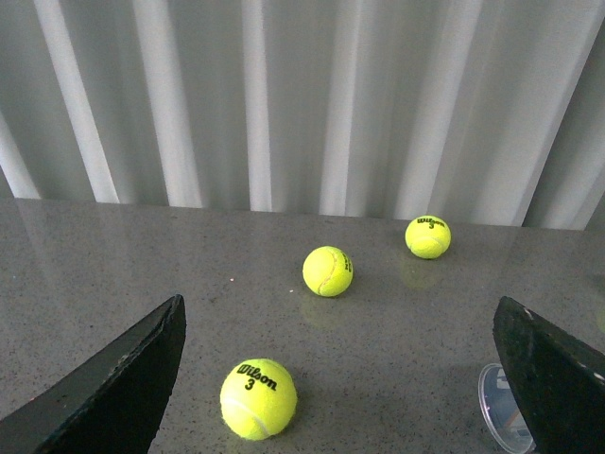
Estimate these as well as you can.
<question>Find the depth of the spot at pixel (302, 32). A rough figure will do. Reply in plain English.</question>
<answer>That's 56 cm.</answer>
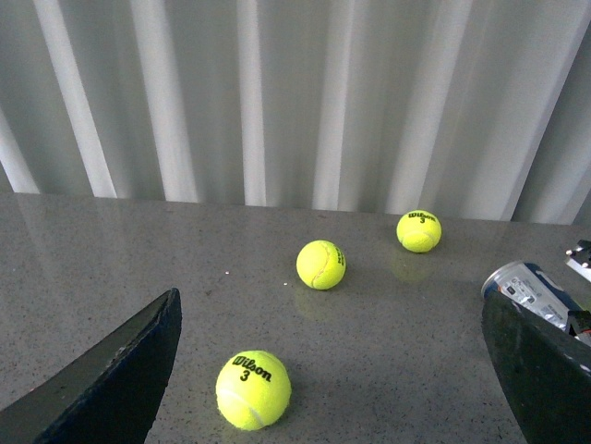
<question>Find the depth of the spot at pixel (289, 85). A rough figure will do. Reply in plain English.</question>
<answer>That's 60 cm.</answer>
